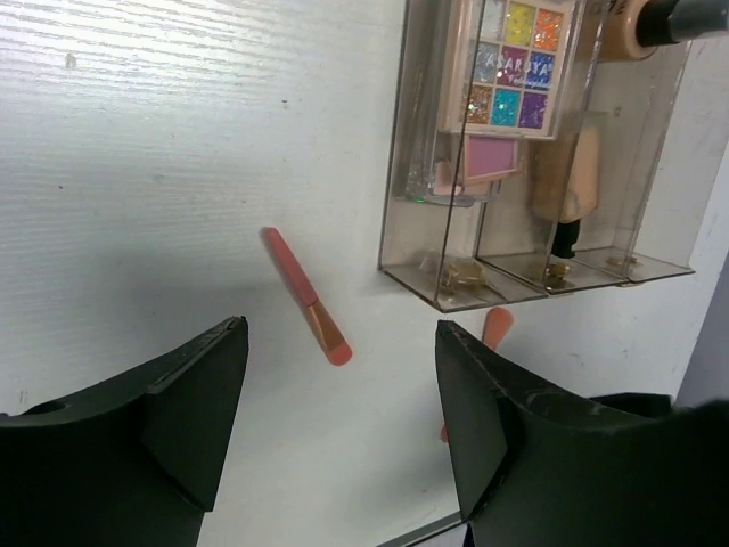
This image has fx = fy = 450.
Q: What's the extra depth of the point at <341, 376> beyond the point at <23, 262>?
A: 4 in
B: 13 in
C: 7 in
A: A
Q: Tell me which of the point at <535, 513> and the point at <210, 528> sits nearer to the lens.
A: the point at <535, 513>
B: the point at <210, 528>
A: A
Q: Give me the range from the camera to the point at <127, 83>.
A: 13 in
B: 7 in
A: B
